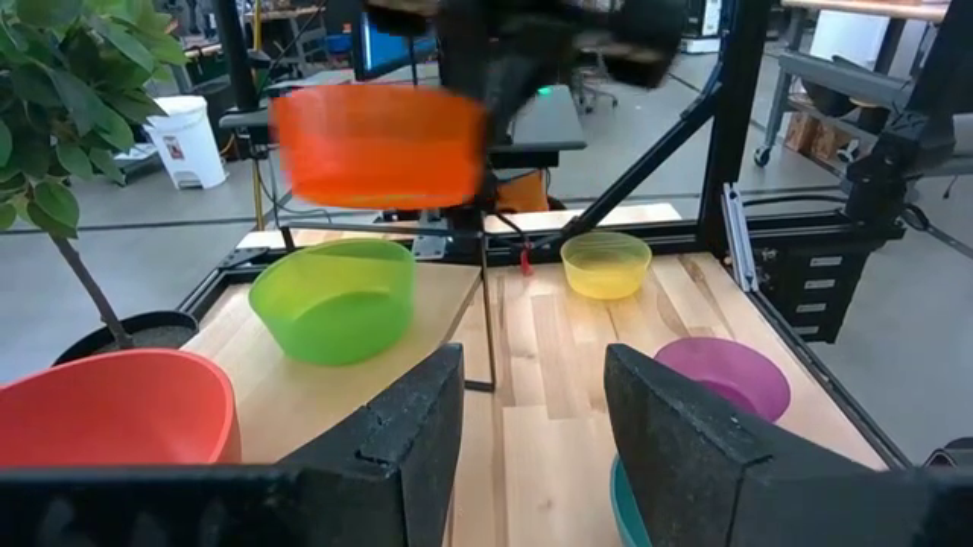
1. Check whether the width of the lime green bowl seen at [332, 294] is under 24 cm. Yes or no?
yes
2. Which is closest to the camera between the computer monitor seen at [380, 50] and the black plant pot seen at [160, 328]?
black plant pot
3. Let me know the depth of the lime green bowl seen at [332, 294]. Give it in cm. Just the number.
40.5
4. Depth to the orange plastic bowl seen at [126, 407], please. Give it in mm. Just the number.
253
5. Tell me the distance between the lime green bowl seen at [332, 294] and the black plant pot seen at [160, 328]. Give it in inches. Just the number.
9.3
